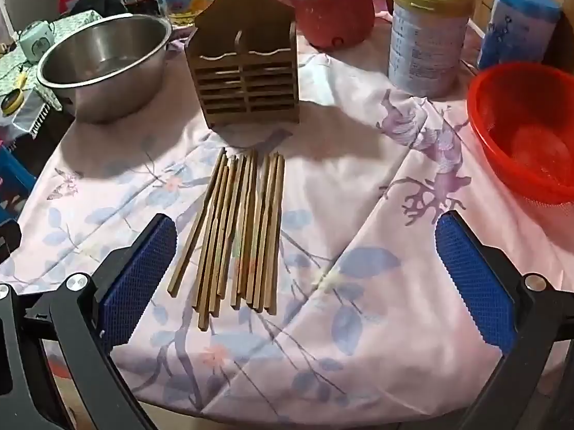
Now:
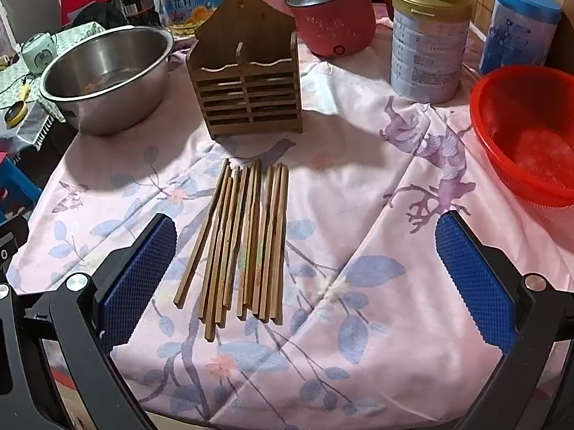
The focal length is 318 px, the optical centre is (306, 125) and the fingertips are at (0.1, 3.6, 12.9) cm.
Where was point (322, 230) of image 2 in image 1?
[317, 220]
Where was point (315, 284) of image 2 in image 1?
[309, 274]
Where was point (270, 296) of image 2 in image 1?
[264, 286]
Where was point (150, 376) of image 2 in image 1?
[143, 366]
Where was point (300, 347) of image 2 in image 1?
[294, 337]
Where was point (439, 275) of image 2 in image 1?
[435, 268]
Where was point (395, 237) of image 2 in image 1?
[391, 229]
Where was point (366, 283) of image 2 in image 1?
[361, 274]
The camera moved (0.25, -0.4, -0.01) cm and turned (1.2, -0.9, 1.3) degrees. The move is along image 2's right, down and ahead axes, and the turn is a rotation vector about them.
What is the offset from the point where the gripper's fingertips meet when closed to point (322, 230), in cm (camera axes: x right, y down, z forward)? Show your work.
Same point in image 1: (317, 220)
Lens distortion: small
Corrected for the turn = (317, 220) rotated by (-1.2, 0.9, -1.3) degrees = (324, 227)
Disparity in y = 227 - 230 = -3 px, too small to triangulate
Depth by eye ≈ 33.9 cm
Right of the camera ≈ 1.8 cm
Down from the camera ≈ 11.6 cm
From the fingertips = (right, down, depth) - fingertips = (1.8, 11.6, 33.9) - (0.1, 3.6, 12.9) = (1.7, 8.0, 21.0) cm
Between the fingers? no
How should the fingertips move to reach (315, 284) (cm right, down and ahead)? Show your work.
Same point in image 1: (309, 274)
Lens distortion: too large to triangulate
Depth by eye ≈ 29.1 cm
Right of the camera ≈ 0.9 cm
Down from the camera ≈ 15.9 cm
From the fingertips = (right, down, depth) - fingertips = (0.9, 15.9, 29.1) - (0.1, 3.6, 12.9) = (0.8, 12.3, 16.2) cm
Between the fingers? no
